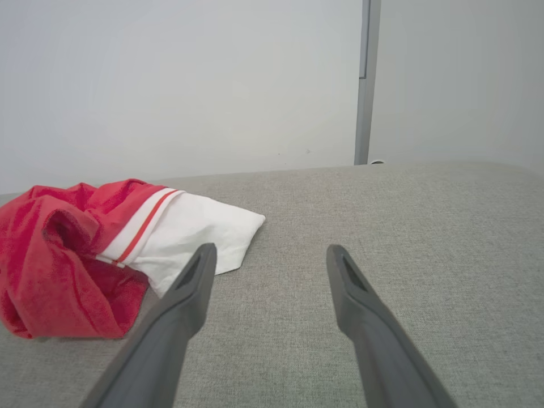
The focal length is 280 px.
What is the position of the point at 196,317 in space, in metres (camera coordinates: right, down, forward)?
(-0.023, 0.035, 0.085)

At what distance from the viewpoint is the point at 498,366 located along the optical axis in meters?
0.160

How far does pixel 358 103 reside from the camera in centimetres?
56.3

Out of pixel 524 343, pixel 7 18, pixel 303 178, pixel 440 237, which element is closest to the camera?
pixel 524 343

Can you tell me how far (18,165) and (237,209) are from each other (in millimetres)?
707

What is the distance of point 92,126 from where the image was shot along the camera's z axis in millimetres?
600

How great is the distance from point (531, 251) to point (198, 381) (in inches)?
11.09

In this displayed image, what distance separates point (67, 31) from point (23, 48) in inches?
4.14

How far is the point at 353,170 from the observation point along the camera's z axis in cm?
39.3

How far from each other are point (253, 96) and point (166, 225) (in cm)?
40.8

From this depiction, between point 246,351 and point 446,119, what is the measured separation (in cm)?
60.7

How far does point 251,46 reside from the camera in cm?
51.4

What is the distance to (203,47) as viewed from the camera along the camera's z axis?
1.697ft

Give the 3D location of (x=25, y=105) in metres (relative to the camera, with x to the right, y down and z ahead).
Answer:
(-0.535, -0.215, 0.580)

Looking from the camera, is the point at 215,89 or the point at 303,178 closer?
the point at 303,178

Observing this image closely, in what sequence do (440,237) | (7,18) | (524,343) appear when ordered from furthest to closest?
1. (7,18)
2. (440,237)
3. (524,343)

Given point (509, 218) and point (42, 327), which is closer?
point (42, 327)

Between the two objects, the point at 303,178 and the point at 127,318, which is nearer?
the point at 127,318

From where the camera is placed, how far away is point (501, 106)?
555 mm

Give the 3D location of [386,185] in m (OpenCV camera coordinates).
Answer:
(0.139, -0.023, 0.344)

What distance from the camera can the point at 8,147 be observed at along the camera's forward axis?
630 millimetres

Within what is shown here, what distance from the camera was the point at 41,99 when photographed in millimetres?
572

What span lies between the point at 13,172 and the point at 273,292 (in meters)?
0.795
